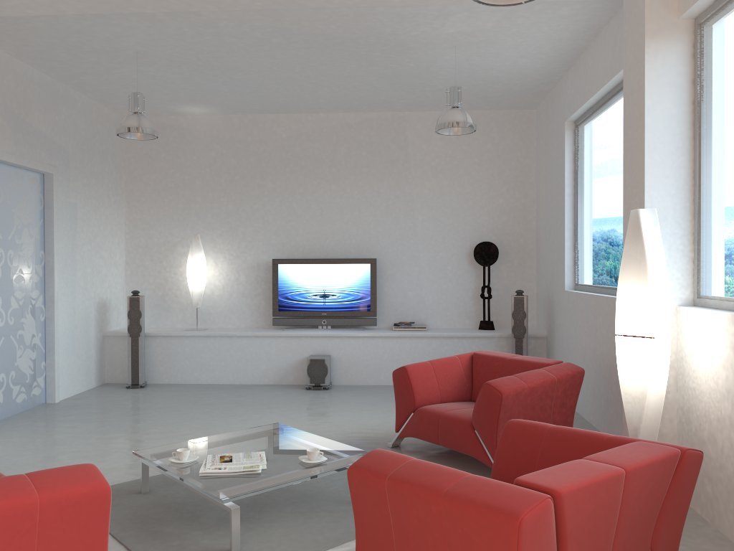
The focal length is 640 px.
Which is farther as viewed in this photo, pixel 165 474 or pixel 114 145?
pixel 114 145

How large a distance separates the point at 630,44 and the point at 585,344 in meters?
2.84

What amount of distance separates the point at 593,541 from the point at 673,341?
2.22m

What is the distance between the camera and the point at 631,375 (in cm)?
364

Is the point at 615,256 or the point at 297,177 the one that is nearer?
the point at 615,256

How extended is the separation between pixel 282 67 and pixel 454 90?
6.07 ft

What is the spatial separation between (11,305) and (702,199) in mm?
6104

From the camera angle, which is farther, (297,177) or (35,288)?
(297,177)

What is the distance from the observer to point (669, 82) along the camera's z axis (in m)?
4.00

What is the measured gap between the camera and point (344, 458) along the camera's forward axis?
3862 millimetres

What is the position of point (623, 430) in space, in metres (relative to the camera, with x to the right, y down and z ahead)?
(1.78, 1.07, 4.41)

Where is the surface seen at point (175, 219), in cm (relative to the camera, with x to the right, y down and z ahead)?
(-258, -76, 858)

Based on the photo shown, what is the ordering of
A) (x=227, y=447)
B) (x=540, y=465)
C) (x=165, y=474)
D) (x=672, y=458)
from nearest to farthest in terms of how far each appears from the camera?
(x=672, y=458) < (x=540, y=465) < (x=165, y=474) < (x=227, y=447)

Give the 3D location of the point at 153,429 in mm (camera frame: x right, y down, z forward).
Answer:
(-1920, 1385, 5725)

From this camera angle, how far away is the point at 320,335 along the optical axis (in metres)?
7.83

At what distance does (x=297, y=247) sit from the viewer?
8.49m

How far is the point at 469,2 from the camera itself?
445 centimetres

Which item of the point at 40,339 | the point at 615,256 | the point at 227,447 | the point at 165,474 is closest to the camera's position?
the point at 165,474

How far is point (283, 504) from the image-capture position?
3874 mm

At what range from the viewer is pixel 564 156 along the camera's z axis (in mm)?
6822

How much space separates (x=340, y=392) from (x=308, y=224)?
2.34 m

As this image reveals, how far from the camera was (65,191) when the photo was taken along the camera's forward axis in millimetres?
7111

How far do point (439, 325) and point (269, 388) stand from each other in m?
2.35
